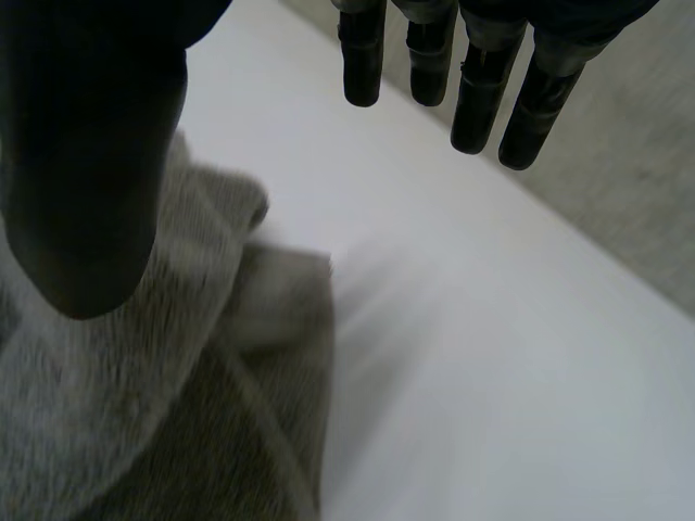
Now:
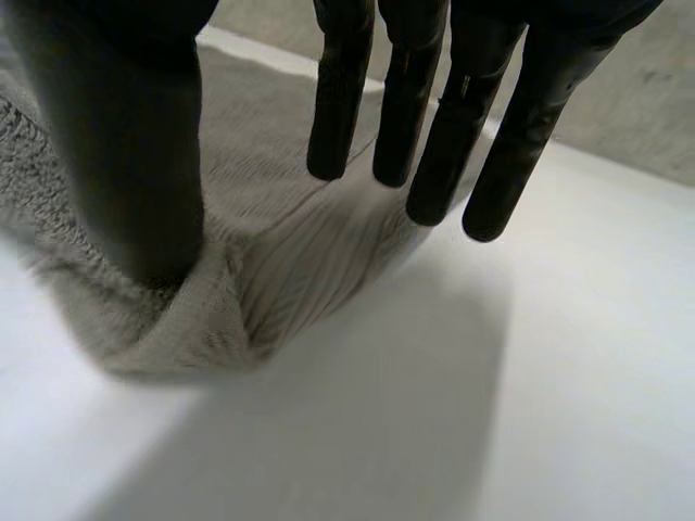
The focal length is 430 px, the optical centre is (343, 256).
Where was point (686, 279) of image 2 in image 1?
[567, 379]
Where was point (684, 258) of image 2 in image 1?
[580, 359]
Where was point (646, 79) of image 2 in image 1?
[641, 177]
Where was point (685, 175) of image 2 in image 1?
[649, 272]
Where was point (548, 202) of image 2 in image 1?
[488, 275]
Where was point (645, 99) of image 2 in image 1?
[635, 194]
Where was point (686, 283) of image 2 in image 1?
[564, 383]
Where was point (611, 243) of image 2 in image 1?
[520, 330]
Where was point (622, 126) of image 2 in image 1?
[608, 211]
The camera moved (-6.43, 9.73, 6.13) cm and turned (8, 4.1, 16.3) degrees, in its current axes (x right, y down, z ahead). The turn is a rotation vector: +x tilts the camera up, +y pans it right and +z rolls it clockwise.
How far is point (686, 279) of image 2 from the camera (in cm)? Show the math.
Same point in image 1: (567, 379)
Lens distortion: small
With the camera's turn undone = (567, 379) rotated by (-8, -4.1, -16.3) degrees = (571, 375)
Disparity in x = 571 - 686 = -115 px
Pixels from centre = 571 - 343 = 228 px
Depth = (focal length × move right - pixels from centre × move ahead) / disparity = (430 × (-6.43) - 228 × 6.13) / (-115) = (-2764.9 - 1397.64) / (-115) = -4162.54 / (-115) = 36.2 cm
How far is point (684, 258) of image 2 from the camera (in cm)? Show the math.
Same point in image 1: (580, 359)
Lens distortion: small
With the camera's turn undone = (580, 359) rotated by (-8, -4.1, -16.3) degrees = (576, 351)
Disparity in x = 576 - 684 = -108 px
Pixels from centre = 576 - 343 = 233 px
Depth = (focal length × move right - pixels from centre × move ahead) / disparity = (430 × (-6.43) - 233 × 6.13) / (-108) = (-2764.9 - 1428.29) / (-108) = -4193.19 / (-108) = 38.8 cm
